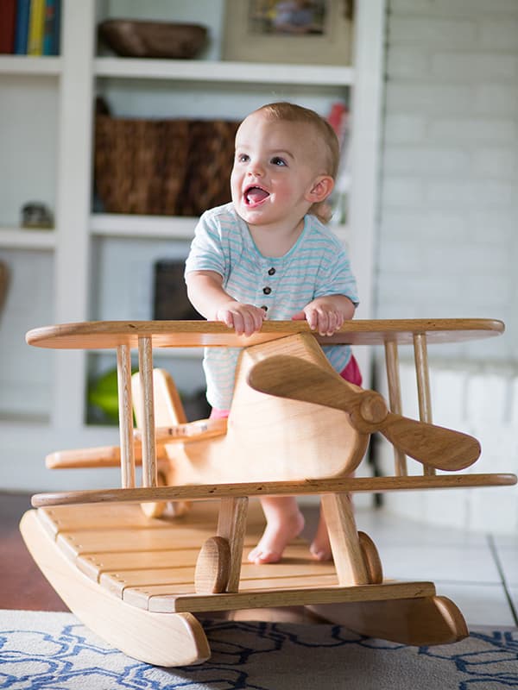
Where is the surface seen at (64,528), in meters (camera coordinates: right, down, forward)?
(-0.34, 0.32, 2.99)

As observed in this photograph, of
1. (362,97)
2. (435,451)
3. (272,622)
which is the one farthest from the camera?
(362,97)

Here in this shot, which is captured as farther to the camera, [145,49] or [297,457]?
[145,49]

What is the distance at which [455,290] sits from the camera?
17.4 feet

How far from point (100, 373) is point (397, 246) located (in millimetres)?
1043

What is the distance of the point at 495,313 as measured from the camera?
5.28m

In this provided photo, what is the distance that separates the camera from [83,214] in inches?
197

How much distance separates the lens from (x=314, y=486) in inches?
85.2

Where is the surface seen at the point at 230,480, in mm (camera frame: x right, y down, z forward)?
(-45, 213, 2672)

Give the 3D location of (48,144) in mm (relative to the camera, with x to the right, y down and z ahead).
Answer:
(-693, -662, 5623)

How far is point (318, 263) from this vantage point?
280 centimetres

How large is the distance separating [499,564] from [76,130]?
1980 millimetres

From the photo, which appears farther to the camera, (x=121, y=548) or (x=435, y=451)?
(x=121, y=548)

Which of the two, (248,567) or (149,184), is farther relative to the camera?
(149,184)

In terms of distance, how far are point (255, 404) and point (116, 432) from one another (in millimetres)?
2578

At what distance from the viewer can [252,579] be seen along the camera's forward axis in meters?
2.59

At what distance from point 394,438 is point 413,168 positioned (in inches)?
128

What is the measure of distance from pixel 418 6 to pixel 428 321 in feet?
10.2

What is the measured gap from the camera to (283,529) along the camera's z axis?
2.86 meters

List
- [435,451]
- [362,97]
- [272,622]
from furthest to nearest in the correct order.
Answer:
[362,97] → [272,622] → [435,451]

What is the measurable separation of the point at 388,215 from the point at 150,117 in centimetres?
85

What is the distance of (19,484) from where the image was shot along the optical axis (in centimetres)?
500

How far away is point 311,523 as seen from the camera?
4.36 meters
